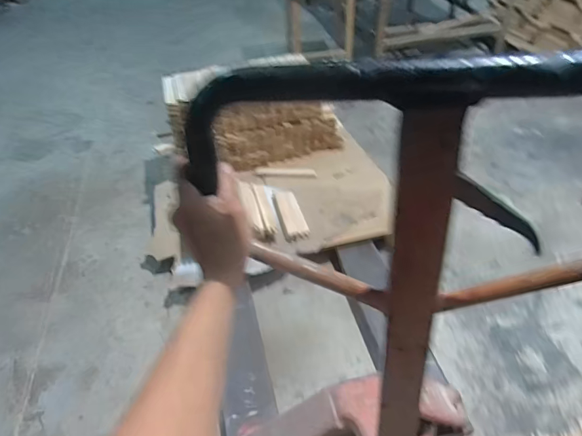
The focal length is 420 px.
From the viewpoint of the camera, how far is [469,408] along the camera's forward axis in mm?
1318

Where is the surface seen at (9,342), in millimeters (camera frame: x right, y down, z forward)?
(-1011, 446, 1522)

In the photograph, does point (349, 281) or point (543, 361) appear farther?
point (543, 361)

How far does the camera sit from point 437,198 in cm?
34.1

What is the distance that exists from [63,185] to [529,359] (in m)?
2.177

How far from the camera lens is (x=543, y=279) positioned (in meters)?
0.386

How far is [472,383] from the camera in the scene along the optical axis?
1.361 meters

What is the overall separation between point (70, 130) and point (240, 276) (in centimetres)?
261.9

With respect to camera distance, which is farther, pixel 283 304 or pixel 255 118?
pixel 255 118

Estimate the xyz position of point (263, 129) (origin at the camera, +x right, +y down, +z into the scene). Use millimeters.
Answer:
(-124, -406, 1939)

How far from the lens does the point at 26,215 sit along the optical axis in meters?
2.012

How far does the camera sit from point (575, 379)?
1.368 m

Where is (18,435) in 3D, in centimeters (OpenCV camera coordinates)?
(-85.3, 67.9, 132.5)

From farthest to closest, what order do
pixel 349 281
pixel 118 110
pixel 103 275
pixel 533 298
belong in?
pixel 118 110 → pixel 103 275 → pixel 533 298 → pixel 349 281

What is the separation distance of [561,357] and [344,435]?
3.096ft

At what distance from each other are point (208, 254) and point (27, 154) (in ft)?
8.251

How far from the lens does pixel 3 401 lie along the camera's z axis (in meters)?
1.376

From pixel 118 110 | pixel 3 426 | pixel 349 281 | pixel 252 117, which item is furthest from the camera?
pixel 118 110

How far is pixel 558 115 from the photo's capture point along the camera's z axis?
7.545ft

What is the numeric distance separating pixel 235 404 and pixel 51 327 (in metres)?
0.785

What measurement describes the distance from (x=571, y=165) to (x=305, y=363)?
5.237 feet

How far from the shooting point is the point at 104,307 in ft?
5.353

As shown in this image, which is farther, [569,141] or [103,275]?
[569,141]
